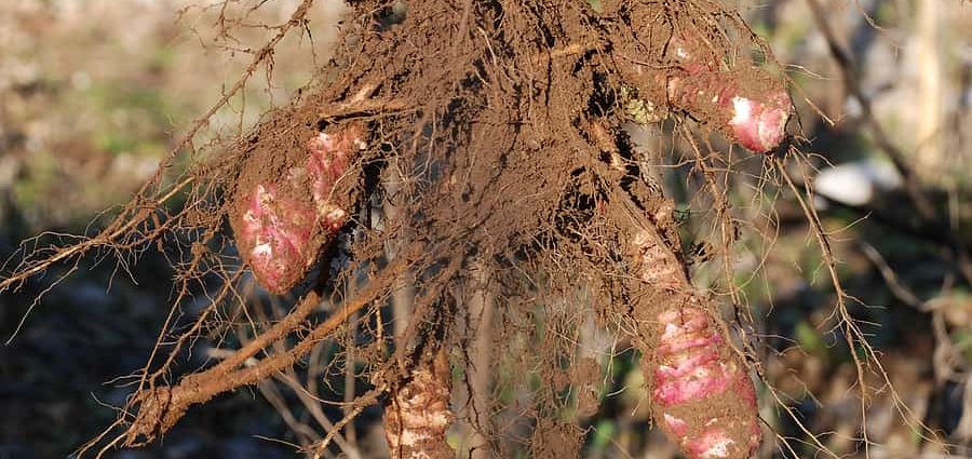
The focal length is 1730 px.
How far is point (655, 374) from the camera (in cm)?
68.6
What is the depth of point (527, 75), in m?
0.67
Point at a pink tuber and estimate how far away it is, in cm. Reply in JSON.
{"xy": [297, 216], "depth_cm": 67.6}
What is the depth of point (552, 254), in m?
0.70
